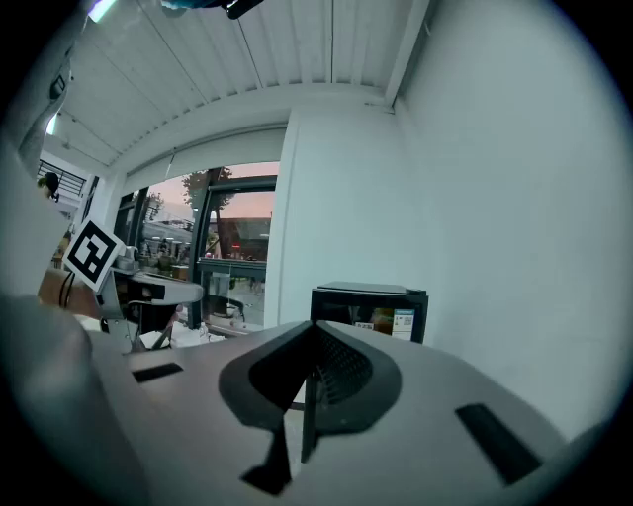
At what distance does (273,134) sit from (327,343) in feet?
5.816

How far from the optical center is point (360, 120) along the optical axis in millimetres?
1019

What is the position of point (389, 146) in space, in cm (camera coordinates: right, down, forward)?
(56.4, -81.9, 96.4)

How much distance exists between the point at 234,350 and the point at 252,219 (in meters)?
1.404

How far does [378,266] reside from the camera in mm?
868

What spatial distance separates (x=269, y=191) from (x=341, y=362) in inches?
57.62

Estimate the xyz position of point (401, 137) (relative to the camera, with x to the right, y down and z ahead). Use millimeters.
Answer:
(697, -942, 967)

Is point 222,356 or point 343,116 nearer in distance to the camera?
point 222,356

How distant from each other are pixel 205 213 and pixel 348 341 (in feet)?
5.706

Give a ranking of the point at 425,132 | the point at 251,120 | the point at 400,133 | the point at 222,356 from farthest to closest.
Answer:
the point at 251,120 → the point at 400,133 → the point at 425,132 → the point at 222,356

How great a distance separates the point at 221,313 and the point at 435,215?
1954 millimetres

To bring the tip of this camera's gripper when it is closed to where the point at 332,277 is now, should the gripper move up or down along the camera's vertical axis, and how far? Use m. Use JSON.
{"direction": "down", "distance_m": 0.106}

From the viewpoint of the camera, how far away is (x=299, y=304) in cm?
89.3

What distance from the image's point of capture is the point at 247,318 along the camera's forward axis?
124.4 cm

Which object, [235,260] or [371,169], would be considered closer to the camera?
[371,169]

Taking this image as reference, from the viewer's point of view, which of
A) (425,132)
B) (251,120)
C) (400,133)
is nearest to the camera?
(425,132)

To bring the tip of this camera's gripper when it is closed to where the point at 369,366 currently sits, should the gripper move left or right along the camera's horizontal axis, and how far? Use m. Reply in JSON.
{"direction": "right", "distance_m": 0.030}

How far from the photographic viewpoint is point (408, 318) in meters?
0.403

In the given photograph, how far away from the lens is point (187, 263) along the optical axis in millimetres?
1299

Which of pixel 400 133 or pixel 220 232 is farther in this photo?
pixel 220 232

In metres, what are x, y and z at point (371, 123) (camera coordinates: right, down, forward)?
(0.465, -1.102, 1.007)

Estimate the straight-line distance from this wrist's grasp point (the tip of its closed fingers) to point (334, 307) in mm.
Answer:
394

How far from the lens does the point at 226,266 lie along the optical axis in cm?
121.2

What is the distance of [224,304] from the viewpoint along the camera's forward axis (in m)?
1.276

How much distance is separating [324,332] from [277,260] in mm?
873

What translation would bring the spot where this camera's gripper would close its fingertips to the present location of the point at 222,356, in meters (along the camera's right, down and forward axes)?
(-0.038, -0.003, -0.052)

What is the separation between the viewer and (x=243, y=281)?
1.258 meters
